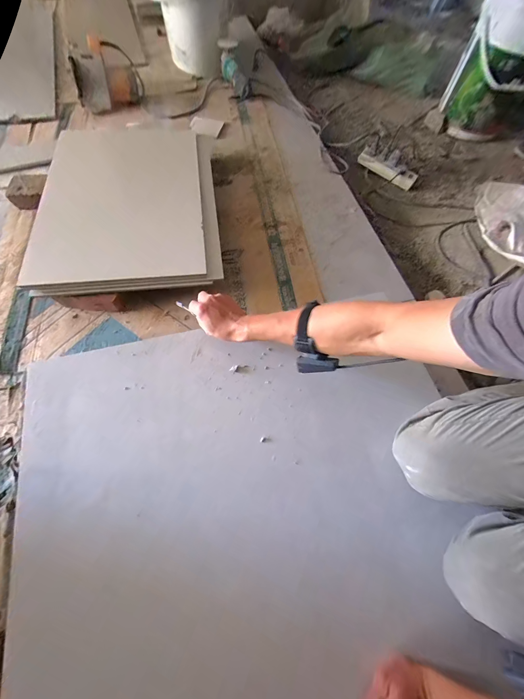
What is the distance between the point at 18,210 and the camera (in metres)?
0.80

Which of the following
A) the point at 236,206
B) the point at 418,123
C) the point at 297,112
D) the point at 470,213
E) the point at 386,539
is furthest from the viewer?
the point at 418,123

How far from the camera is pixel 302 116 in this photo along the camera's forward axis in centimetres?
111.1

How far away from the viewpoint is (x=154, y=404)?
54.1cm

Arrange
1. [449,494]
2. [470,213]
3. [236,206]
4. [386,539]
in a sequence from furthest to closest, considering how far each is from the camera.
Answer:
[470,213] > [236,206] > [386,539] > [449,494]

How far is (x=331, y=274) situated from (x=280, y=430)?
1.473 feet

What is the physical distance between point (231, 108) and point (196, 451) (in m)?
1.26

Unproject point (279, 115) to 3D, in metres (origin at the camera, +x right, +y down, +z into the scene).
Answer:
(0.069, -0.919, 1.104)

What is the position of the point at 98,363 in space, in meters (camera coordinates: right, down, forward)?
(-0.328, 0.028, 0.565)

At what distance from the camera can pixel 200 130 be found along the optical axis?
3.557ft

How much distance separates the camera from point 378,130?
46.94 inches

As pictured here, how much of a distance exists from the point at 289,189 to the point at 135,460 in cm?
85.9

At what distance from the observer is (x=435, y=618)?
42.0 centimetres

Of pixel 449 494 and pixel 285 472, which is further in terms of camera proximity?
pixel 285 472

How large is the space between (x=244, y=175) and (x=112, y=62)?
70.8 centimetres

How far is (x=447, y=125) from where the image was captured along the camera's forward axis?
3.794 feet

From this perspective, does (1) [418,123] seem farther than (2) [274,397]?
Yes

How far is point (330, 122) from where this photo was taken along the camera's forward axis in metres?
1.13

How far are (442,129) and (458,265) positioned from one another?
772mm

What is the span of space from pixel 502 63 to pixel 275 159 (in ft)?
2.98

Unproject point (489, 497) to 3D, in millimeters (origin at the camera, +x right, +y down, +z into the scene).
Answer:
(320, 208, 395)

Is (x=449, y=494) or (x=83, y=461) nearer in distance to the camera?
(x=449, y=494)

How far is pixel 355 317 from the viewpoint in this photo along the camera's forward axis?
1.300 feet
